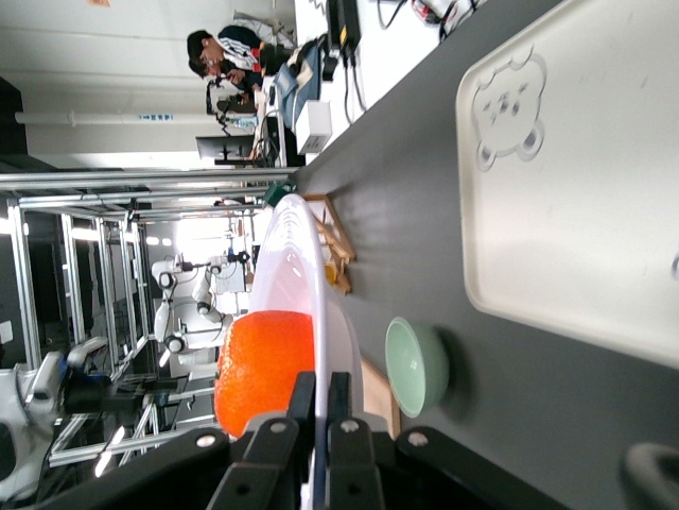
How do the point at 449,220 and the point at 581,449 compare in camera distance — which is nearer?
the point at 581,449

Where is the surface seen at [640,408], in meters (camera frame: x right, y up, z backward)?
(0.218, -0.111, -0.297)

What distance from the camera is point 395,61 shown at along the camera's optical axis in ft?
2.21

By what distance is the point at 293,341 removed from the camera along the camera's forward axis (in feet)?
0.65

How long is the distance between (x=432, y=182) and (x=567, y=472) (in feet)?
1.21

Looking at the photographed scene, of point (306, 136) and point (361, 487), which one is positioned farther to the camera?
point (306, 136)

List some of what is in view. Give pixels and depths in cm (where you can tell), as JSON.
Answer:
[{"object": "plate", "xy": [303, 267]}, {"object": "tray", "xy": [577, 171], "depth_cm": 32.9}, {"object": "orange", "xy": [266, 367], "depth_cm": 19.0}]

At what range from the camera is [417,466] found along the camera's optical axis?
0.10m

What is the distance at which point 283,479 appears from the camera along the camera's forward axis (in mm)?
95

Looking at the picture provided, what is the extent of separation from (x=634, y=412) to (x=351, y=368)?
0.27 m

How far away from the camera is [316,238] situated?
0.613 ft

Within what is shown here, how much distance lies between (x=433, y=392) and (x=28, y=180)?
133.4cm

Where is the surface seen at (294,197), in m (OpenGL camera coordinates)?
(-0.025, 0.031, -0.215)

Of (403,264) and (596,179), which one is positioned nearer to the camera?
(596,179)

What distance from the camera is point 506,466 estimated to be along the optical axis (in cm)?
45.6

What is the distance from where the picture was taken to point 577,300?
0.34 m

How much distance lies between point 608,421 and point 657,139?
21.5cm

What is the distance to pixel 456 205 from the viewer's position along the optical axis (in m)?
0.51
